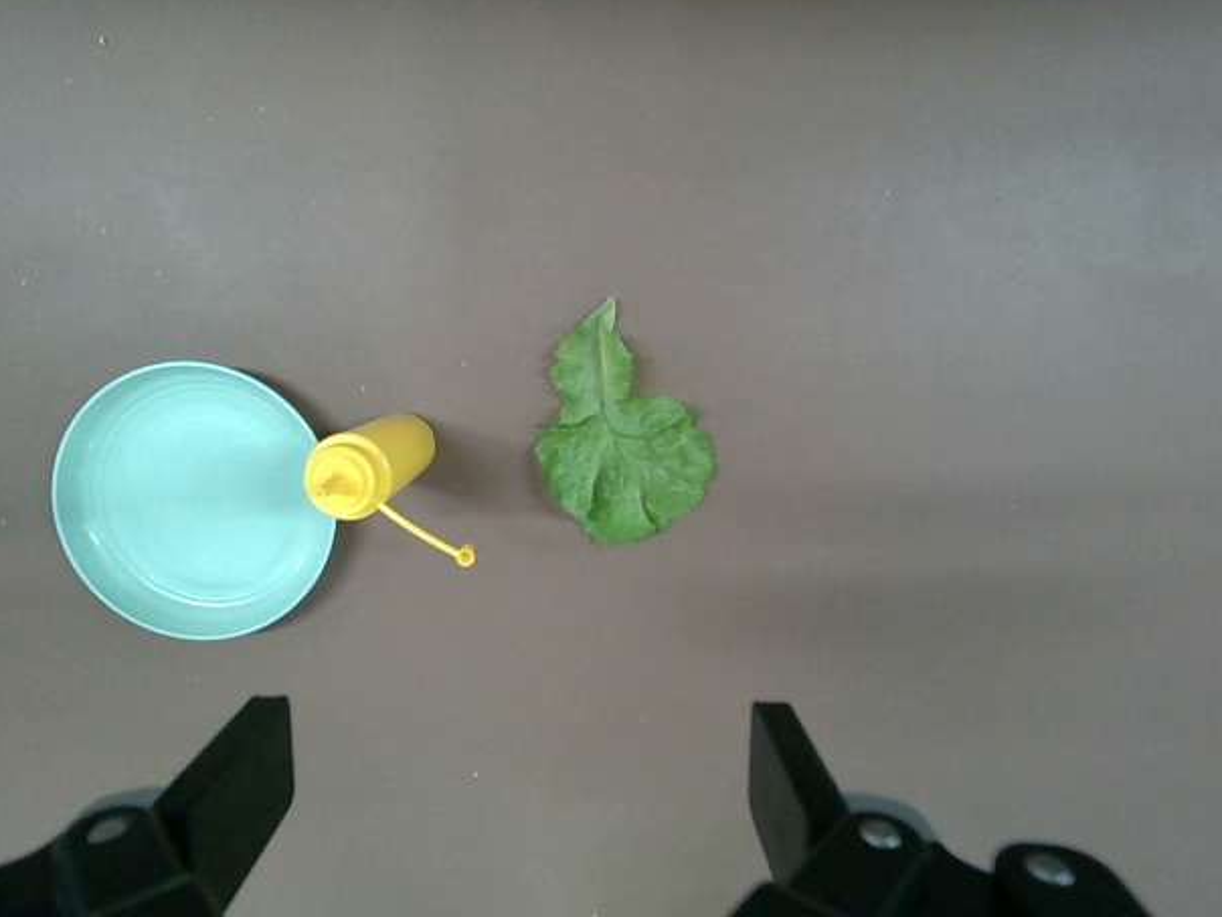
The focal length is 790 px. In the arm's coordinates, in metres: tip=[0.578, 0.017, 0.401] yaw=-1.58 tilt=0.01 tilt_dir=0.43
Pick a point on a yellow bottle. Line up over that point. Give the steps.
Yellow bottle: at (373, 468)
Spot straight below the gripper: (562, 463)
Error right in the image: about -0.097 m
Error up in the image: about 0.017 m
Image right, in the arm's axes = (cos(yaw), sin(yaw)) = (cos(-1.58), sin(-1.58)) = (-0.009, -1.000)
Image up, in the arm's axes = (-sin(yaw), cos(yaw)) = (1.000, -0.009)
Move = error right * image right + error up * image up = -0.097 * (-0.009, -1.000) + 0.017 * (1.000, -0.009) = (0.018, 0.097) m
Goal = tip + move = (0.578, 0.017) + (0.018, 0.097) = (0.596, 0.114) m
Length of the move = sqrt(0.018^2 + 0.097^2) = 0.099 m
Lined up before moving (within 0.02 m)? 0.099 >= 0.02, so no
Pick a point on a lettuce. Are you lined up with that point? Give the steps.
Lettuce: at (626, 442)
Spot straight below the gripper: (562, 463)
Error right in the image: about 0.045 m
Error up in the image: about 0.013 m
Image right, in the arm's axes = (cos(yaw), sin(yaw)) = (cos(-1.58), sin(-1.58)) = (-0.009, -1.000)
Image up, in the arm's axes = (-sin(yaw), cos(yaw)) = (1.000, -0.009)
Move = error right * image right + error up * image up = 0.045 * (-0.009, -1.000) + 0.013 * (1.000, -0.009) = (0.013, -0.045) m
Goal = tip + move = (0.578, 0.017) + (0.013, -0.045) = (0.591, -0.028) m
Length of the move = sqrt(0.013^2 + (-0.045)^2) = 0.047 m
Lined up (within 0.02 m)? 0.047 >= 0.02, so no
